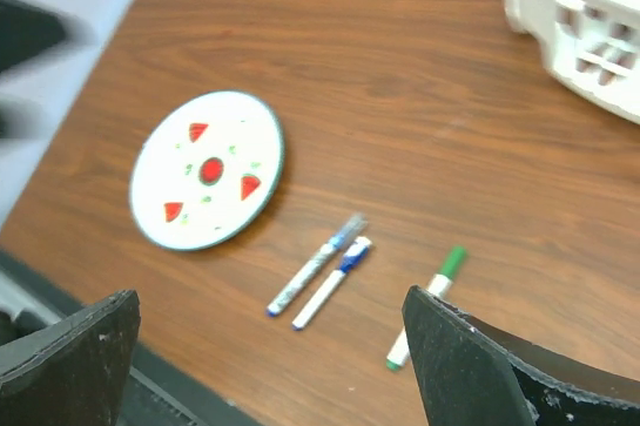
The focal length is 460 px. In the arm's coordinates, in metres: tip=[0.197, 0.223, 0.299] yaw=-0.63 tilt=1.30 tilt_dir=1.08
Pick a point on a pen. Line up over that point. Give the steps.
Pen: pixel (354, 225)
Going straight down, the gripper lands at: (417, 382)
Offset right in the picture ≈ -0.044 m
Offset up in the picture ≈ 0.151 m
Picture right, in the arm's axes = (cos(yaw), sin(yaw)) = (cos(-0.63), sin(-0.63)) = (0.808, -0.589)
Picture up, in the arm's axes = (-sin(yaw), cos(yaw)) = (0.589, 0.808)
Move = offset right × picture right + offset up × picture up = -0.044 × (0.808, -0.589) + 0.151 × (0.589, 0.808) = (0.053, 0.148) m
Goal = tip + move = (0.197, 0.223) + (0.053, 0.148) = (0.250, 0.371) m
Distance to move = √(0.053² + 0.148²) = 0.157 m
Lined up before moving (within 0.02 m)? 0.157 ≥ 0.02, so no
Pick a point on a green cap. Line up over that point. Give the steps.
Green cap: pixel (456, 257)
Going straight down, the gripper lands at: (417, 382)
Offset right in the picture ≈ 0.047 m
Offset up in the picture ≈ 0.102 m
Picture right, in the arm's axes = (cos(yaw), sin(yaw)) = (cos(-0.63), sin(-0.63)) = (0.808, -0.589)
Picture up, in the arm's axes = (-sin(yaw), cos(yaw)) = (0.589, 0.808)
Move = offset right × picture right + offset up × picture up = 0.047 × (0.808, -0.589) + 0.102 × (0.589, 0.808) = (0.098, 0.055) m
Goal = tip + move = (0.197, 0.223) + (0.098, 0.055) = (0.295, 0.278) m
Distance to move = √(0.098² + 0.055²) = 0.112 m
Lined up before moving (within 0.02 m)? 0.112 ≥ 0.02, so no
